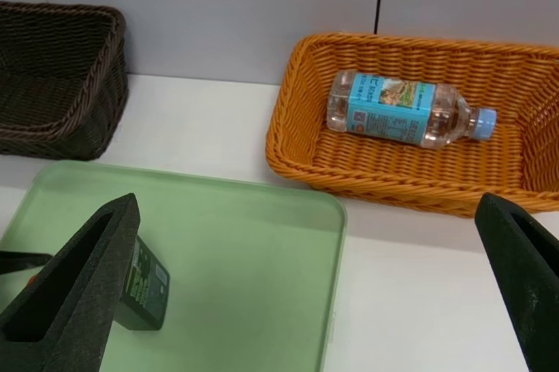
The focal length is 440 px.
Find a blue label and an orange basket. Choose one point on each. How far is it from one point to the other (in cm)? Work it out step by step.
Blue label: pixel (389, 102), depth ~ 46.1 cm
Orange basket: pixel (538, 163), depth ~ 45.1 cm
Gap in the image plane ~ 16.4 cm
Depth gap = 46.1 - 45.1 = 1.0 cm
Straight-line distance = sqrt(gap in the image plane**2 + depth gap**2) = sqrt(16.4**2 + 1.0**2) = 16.4 cm
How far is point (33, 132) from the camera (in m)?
0.462
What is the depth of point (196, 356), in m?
0.424
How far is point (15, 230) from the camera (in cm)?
52.2
